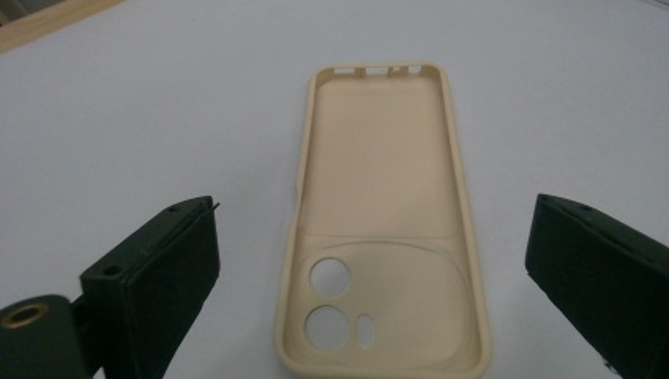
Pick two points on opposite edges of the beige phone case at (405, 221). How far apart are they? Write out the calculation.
Real size: about 8.4 cm
Opposite edges: (294, 221), (470, 221)
Apparent size = 470 - 294 = 176 px
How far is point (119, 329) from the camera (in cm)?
5.8
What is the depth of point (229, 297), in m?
0.151
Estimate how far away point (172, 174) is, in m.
0.191
